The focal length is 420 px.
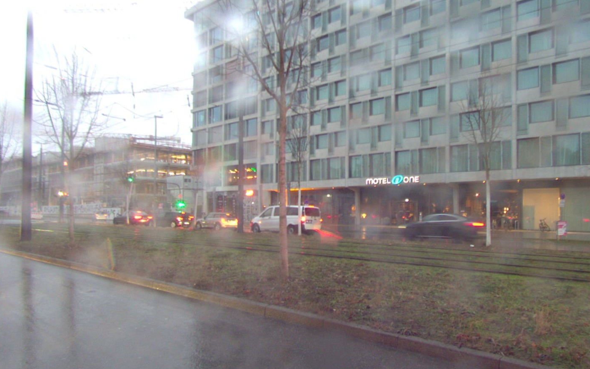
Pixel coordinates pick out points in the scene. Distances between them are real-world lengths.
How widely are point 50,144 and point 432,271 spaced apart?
1259 cm

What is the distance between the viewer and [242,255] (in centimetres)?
1222

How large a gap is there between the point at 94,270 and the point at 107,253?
4049 mm

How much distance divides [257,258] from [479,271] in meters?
5.77

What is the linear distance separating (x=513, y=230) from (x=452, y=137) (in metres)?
9.54

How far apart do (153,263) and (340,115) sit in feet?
128

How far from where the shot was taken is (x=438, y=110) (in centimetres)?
3919

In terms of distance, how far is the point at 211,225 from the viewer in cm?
3185

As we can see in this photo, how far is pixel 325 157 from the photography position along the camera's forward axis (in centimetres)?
4827

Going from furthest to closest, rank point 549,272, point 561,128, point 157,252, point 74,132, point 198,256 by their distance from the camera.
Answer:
point 561,128 → point 74,132 → point 157,252 → point 198,256 → point 549,272

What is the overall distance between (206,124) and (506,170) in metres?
47.1

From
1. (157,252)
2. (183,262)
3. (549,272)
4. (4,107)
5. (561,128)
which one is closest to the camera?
(549,272)

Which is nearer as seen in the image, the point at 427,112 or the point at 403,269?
the point at 403,269

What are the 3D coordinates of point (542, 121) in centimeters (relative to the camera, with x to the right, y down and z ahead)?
(1982, -494, 3310)

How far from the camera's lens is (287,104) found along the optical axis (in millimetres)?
7916

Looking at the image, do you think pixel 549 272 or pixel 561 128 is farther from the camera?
pixel 561 128

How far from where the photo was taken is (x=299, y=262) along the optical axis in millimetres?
10031

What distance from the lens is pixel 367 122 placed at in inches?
1765

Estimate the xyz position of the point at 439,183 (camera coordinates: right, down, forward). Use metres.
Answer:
(13.37, -0.11, 38.44)

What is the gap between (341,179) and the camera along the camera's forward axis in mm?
46815

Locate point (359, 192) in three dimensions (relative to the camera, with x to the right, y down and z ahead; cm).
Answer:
(733, 88, 4735)

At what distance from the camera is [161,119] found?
34492 mm

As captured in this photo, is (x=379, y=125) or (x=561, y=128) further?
(x=379, y=125)
